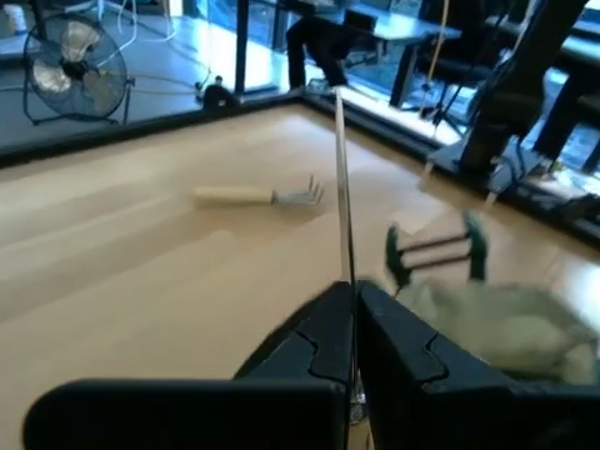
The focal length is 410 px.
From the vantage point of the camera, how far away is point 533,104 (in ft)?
1.671

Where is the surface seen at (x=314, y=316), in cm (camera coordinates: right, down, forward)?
(0.3, 1.9, 8.1)

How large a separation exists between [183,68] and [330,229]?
145.97 inches

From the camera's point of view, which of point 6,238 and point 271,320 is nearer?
point 271,320

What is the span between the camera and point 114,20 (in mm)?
4333

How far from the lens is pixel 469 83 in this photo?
2749mm

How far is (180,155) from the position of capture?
57.7 centimetres

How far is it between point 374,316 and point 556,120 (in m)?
1.179

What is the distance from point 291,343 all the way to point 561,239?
59.1cm

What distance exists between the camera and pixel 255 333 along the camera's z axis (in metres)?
0.347

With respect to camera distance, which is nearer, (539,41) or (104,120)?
(539,41)

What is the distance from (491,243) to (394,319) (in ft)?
1.585

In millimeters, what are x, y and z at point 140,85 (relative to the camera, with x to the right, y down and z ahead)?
(-1270, -1112, 3272)

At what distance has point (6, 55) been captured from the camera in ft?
9.912

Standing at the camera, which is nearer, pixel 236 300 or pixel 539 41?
pixel 236 300

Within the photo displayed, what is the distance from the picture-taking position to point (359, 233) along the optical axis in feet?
1.594

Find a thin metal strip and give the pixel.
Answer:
[343, 188]

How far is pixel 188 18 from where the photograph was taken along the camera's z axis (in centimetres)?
491.2
